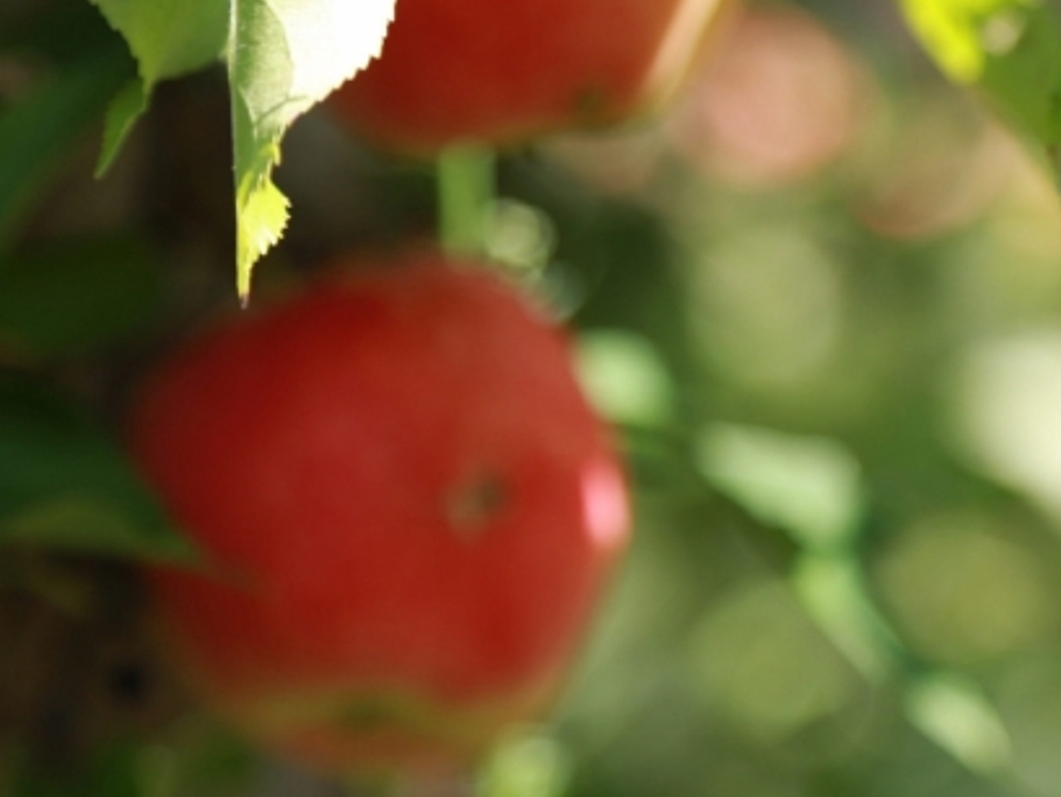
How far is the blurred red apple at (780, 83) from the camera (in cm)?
247.6
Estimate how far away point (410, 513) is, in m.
1.374
